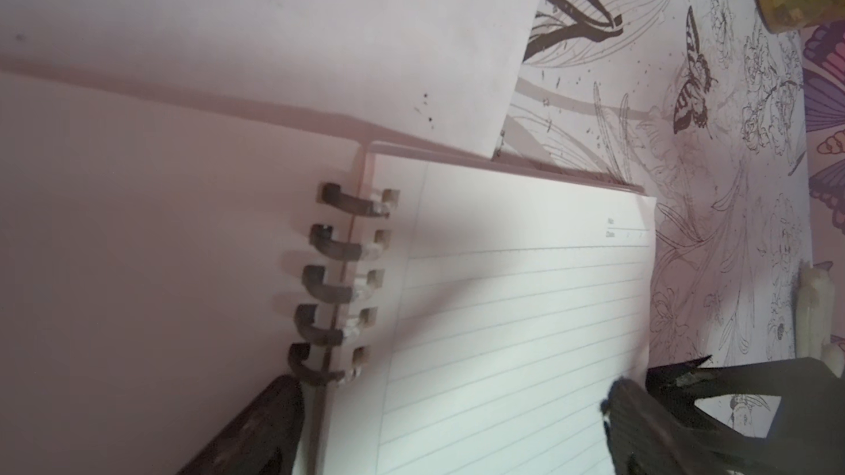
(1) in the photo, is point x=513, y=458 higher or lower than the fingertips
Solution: lower
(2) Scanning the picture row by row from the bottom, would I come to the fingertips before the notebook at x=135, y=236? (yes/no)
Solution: yes
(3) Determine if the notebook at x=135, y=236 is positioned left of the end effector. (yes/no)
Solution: yes
